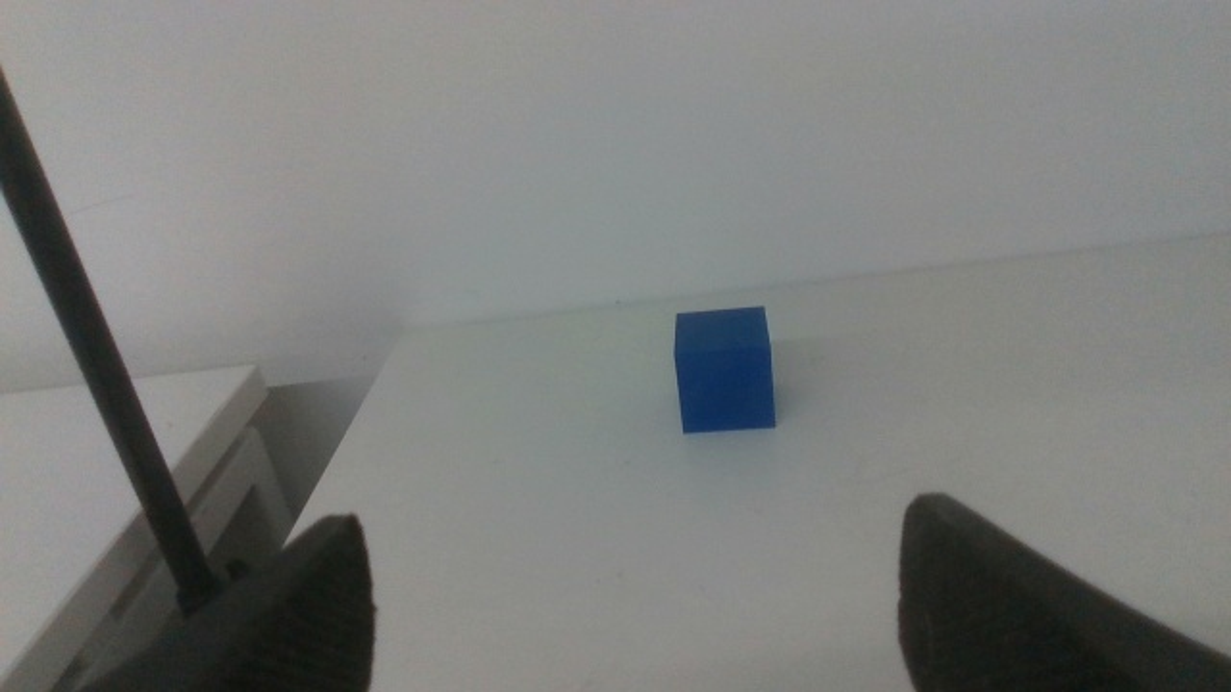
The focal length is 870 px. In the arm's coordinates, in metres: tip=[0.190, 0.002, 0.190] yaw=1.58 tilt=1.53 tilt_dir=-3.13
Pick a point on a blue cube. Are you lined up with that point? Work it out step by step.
Blue cube: at (726, 370)
Where the gripper would land if lowered vertically: below the image
Gap right in the image ≈ 0.039 m
Gap up in the image ≈ 0.315 m
Image right, in the arm's axes = (cos(yaw), sin(yaw)) = (cos(1.58), sin(1.58)) = (-0.009, 1.000)
Image up, in the arm's axes = (-sin(yaw), cos(yaw)) = (-1.000, -0.009)
Move = gap right × image right + gap up × image up = 0.039 × (-0.009, 1.000) + 0.315 × (-1.000, -0.009) = (-0.315, 0.036) m
Goal = tip + move = (0.190, 0.002) + (-0.315, 0.036) = (-0.125, 0.038) m
Distance to move = √((-0.315)² + 0.036²) = 0.317 m
Lined up (within 0.02 m)? 0.317 ≥ 0.02, so no
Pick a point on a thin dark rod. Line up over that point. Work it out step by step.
Thin dark rod: at (97, 329)
Where the gripper would land if lowered vertically: below the image
Gap right in the image ≈ -0.260 m
Gap up in the image ≈ 0.296 m
Image right, in the arm's axes = (cos(yaw), sin(yaw)) = (cos(1.58), sin(1.58)) = (-0.009, 1.000)
Image up, in the arm's axes = (-sin(yaw), cos(yaw)) = (-1.000, -0.009)
Move = gap right × image right + gap up × image up = -0.260 × (-0.009, 1.000) + 0.296 × (-1.000, -0.009) = (-0.294, -0.263) m
Goal = tip + move = (0.190, 0.002) + (-0.294, -0.263) = (-0.104, -0.261) m
Distance to move = √((-0.294)² + (-0.263)²) = 0.394 m
Already lined up (within 0.02 m)? 0.394 ≥ 0.02, so no
